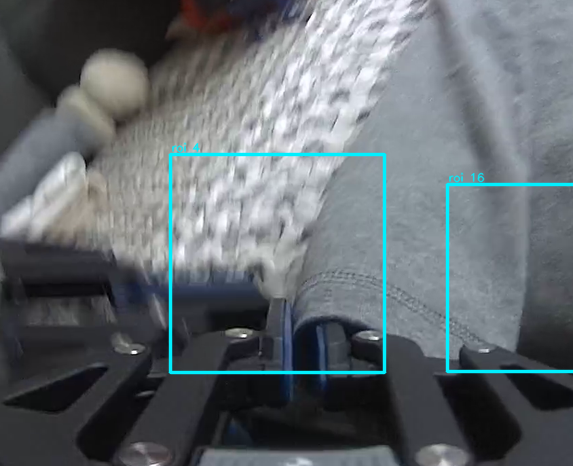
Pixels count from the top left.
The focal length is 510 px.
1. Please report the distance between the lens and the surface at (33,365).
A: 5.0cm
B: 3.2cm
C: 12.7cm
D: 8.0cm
C
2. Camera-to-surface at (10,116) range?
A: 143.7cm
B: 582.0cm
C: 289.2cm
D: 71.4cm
D
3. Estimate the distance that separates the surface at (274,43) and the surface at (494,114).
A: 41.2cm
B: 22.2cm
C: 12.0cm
A
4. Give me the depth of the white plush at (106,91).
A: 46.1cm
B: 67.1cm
B
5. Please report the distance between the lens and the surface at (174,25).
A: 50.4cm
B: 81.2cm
B
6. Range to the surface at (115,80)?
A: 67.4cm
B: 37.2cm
A
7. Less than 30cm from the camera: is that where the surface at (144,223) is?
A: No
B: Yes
A
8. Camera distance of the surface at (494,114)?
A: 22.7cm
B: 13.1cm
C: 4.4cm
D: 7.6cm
A
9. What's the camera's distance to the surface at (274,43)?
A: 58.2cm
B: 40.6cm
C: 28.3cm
A
